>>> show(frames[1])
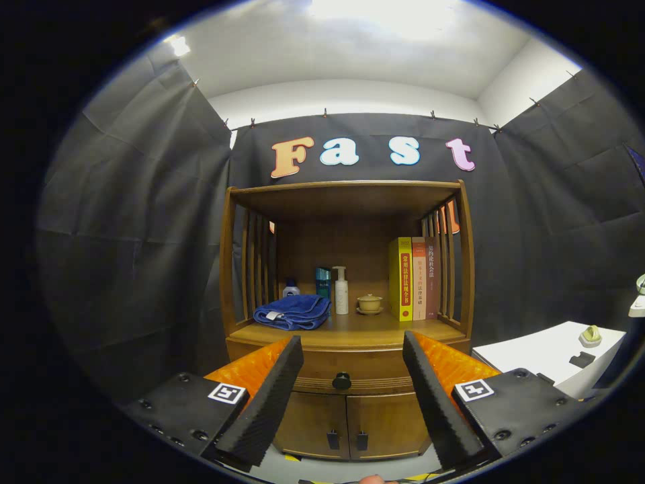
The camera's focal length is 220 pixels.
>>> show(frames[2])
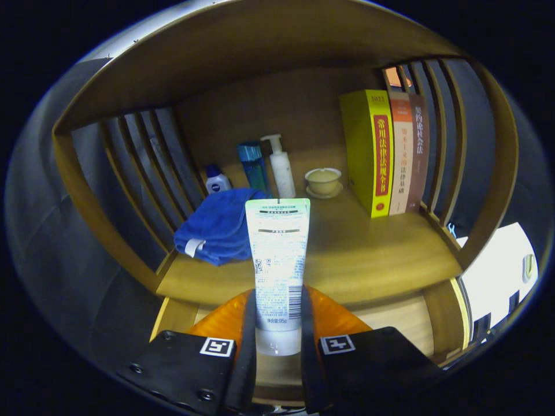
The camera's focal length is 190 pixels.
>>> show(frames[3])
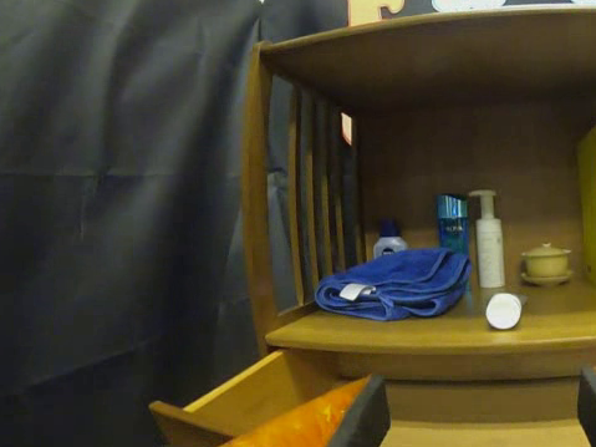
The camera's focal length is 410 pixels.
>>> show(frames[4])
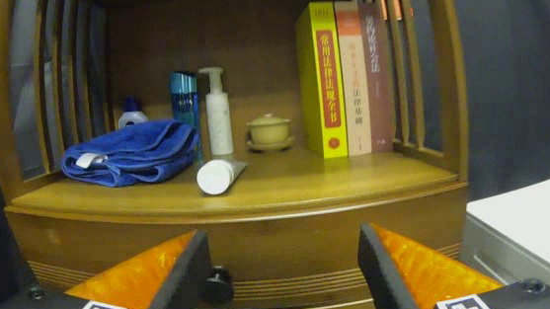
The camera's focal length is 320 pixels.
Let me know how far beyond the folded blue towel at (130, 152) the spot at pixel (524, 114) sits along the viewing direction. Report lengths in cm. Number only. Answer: 65.7
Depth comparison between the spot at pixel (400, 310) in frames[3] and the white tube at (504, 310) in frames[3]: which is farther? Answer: spot at pixel (400, 310) in frames[3]
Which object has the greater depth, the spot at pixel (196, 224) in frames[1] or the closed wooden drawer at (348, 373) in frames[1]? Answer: spot at pixel (196, 224) in frames[1]
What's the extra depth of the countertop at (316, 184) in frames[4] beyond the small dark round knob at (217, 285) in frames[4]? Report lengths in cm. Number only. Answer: 7.8
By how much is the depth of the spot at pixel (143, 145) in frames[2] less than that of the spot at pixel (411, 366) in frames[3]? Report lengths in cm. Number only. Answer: 20.8
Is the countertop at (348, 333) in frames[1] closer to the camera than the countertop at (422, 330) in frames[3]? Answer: no
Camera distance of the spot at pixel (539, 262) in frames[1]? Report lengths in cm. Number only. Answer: 96.5
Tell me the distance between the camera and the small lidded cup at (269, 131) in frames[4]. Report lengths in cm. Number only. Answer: 57.4
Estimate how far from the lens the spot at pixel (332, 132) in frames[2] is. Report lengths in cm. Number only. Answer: 40.3
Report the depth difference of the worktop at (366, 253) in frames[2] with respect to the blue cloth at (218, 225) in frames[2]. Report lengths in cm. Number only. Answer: -4.9
